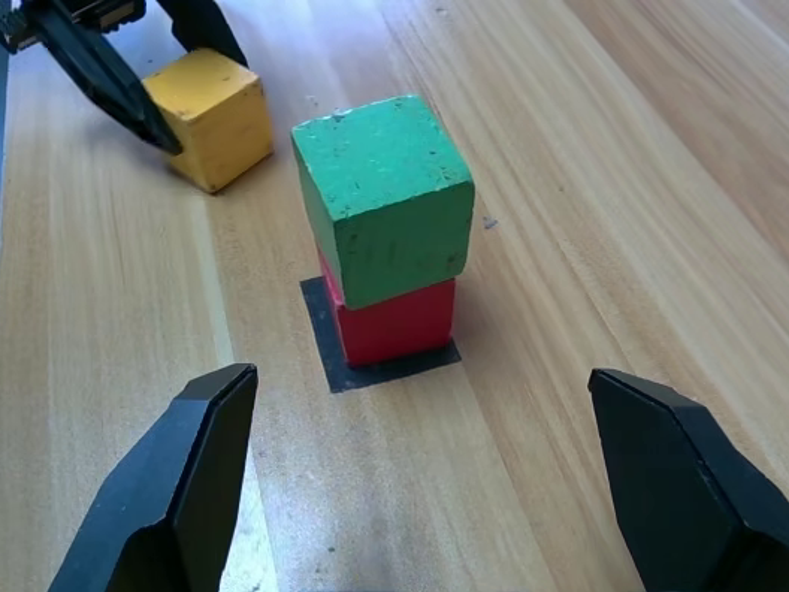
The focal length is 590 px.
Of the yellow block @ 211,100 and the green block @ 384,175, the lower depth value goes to the green block.
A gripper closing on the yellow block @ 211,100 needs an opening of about 4 centimeters.
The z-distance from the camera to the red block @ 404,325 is 20 centimeters.
